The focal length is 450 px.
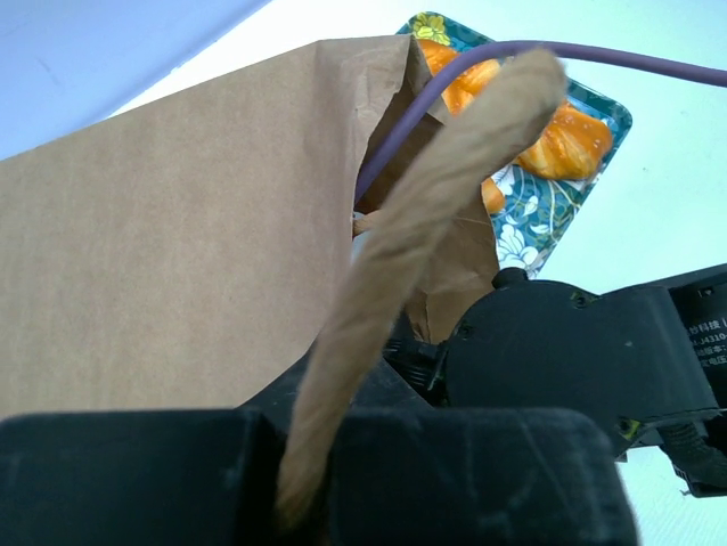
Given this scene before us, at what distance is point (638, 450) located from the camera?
0.338 meters

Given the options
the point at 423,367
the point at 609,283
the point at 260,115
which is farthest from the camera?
the point at 609,283

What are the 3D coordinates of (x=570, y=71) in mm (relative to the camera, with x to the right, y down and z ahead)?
(227, -221, 485)

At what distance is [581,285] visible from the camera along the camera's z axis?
0.391m

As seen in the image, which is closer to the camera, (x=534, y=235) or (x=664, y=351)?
(x=664, y=351)

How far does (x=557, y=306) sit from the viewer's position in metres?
0.134

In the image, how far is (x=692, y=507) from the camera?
1.057 ft

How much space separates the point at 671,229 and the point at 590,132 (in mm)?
119

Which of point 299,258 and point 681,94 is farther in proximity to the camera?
point 681,94

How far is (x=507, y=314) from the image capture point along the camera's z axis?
140mm

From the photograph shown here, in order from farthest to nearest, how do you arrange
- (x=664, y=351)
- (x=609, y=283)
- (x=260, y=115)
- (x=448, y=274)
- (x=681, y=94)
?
(x=681, y=94) > (x=609, y=283) > (x=448, y=274) > (x=260, y=115) > (x=664, y=351)

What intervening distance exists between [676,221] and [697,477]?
32.4 centimetres

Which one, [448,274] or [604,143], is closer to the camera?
[448,274]

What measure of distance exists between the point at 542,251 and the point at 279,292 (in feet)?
0.995

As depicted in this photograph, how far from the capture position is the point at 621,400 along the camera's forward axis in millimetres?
119

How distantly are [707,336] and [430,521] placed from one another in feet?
0.625

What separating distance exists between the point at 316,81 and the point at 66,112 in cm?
39.7

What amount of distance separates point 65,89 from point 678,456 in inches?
21.62

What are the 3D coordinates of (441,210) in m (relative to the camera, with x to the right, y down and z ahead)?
(0.011, -0.008, 0.060)

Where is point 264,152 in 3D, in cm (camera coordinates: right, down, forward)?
(-4.2, -5.2, 19.2)

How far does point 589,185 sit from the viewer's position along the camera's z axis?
42.5 centimetres

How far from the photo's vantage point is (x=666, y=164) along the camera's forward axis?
439 mm

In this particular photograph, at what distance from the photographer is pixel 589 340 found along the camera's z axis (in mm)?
127
